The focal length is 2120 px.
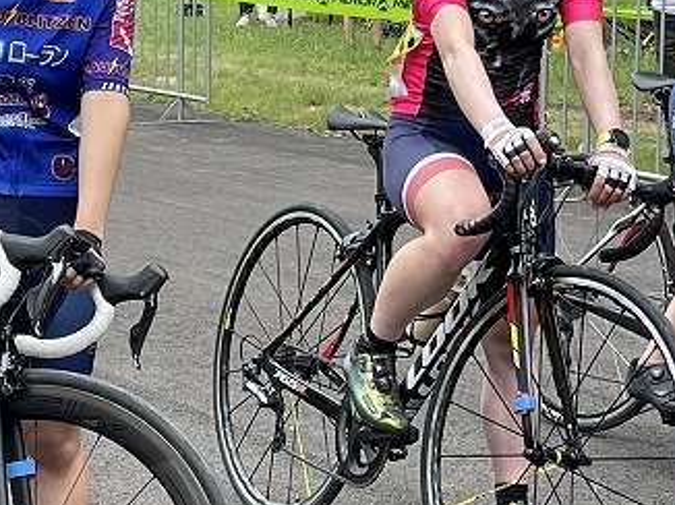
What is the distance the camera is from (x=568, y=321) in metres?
4.81

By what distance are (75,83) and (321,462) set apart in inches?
67.2

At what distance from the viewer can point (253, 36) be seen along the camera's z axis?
2078 cm

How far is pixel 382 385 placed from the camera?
523 centimetres

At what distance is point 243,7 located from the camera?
22.5 m

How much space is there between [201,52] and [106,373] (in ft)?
31.5

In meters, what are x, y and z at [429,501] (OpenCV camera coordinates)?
(0.21, 0.58, 4.94)

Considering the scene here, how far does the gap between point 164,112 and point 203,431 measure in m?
9.01

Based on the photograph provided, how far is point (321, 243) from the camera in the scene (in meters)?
5.62

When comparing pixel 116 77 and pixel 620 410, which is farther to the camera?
pixel 620 410

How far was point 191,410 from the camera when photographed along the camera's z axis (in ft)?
22.3

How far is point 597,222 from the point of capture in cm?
1054

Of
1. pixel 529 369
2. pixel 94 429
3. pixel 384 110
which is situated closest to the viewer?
pixel 94 429

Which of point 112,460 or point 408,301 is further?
point 408,301

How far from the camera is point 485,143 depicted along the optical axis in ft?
15.7

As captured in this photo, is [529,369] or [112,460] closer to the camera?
[112,460]

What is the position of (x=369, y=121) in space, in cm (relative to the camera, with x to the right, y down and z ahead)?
(8, -35, 558)

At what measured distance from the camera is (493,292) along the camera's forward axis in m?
4.93

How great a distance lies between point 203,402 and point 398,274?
1904 mm

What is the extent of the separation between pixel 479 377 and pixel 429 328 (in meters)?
0.32

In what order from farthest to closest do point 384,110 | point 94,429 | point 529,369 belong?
point 384,110
point 529,369
point 94,429

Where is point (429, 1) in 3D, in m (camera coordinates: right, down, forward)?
(0.22, -0.60, 5.08)

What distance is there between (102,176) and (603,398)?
162 centimetres
